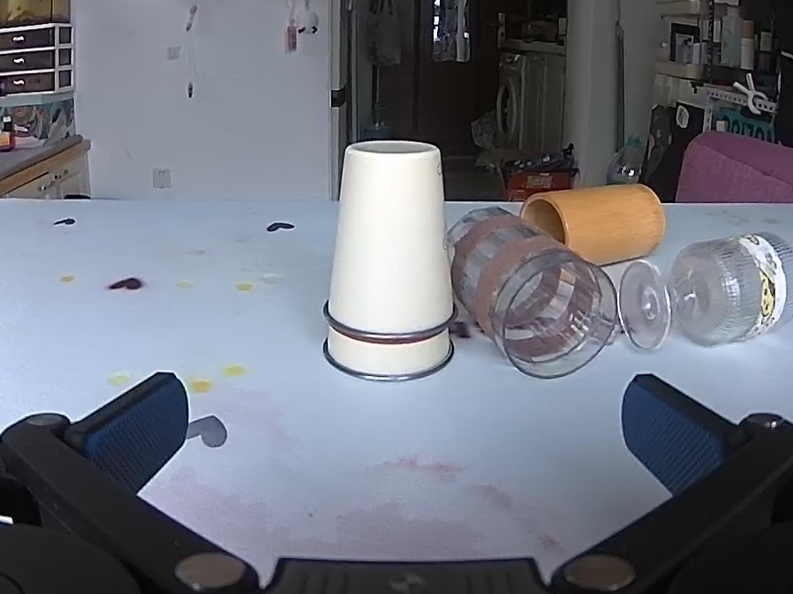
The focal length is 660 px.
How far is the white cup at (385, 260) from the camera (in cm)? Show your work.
True size ≈ 6.8 cm
Edge pixels: (332, 260), (448, 260)
Size in the image = 448 − 332 = 116 px
Depth = focal length × true size / size in the image = 660 × 6.8 / 116 = 38.7 cm
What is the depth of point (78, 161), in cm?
247.9
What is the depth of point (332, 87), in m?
2.597
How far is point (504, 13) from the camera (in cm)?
443.5
